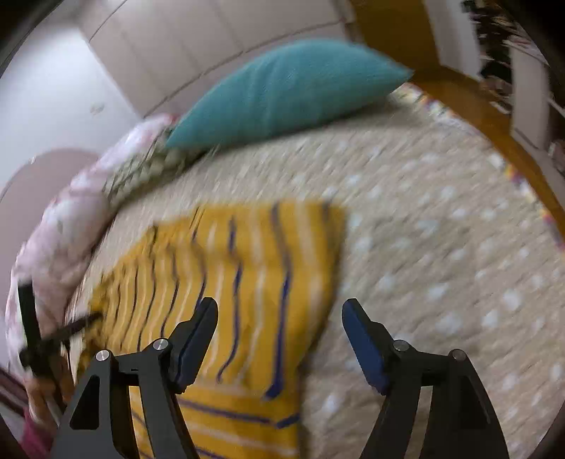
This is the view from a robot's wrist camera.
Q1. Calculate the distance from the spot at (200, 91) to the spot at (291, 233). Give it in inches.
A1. roughly 83 in

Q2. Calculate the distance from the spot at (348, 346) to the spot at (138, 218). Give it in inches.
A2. roughly 21 in

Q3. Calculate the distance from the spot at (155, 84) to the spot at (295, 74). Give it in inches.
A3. roughly 84 in

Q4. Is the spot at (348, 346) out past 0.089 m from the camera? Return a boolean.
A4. true

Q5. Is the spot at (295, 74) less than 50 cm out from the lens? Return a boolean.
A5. true

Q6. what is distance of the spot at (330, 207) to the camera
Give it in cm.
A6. roughly 19 cm

